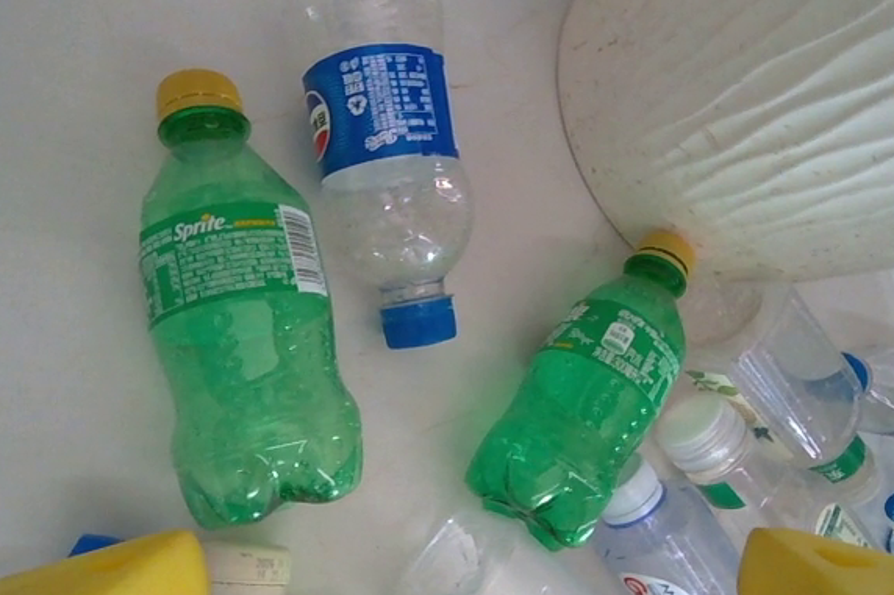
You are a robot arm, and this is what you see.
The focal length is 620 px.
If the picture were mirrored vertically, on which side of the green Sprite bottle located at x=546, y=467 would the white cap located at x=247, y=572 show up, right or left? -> left
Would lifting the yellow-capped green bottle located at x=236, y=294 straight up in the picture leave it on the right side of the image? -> no
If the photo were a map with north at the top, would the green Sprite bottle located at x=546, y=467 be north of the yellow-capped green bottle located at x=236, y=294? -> no
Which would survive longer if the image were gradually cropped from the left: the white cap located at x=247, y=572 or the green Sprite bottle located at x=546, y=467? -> the green Sprite bottle
